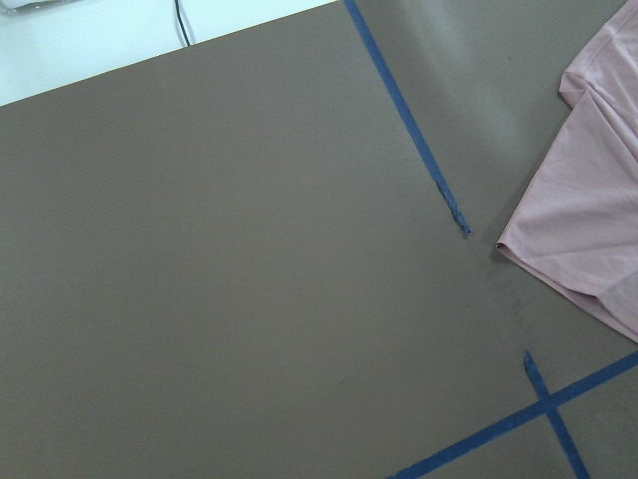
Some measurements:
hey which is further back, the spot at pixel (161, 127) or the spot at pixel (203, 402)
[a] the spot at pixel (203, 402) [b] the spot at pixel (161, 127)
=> b
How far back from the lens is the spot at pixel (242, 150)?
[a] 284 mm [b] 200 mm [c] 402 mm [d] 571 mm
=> c
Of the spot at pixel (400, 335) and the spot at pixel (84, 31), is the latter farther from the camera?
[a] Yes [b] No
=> a
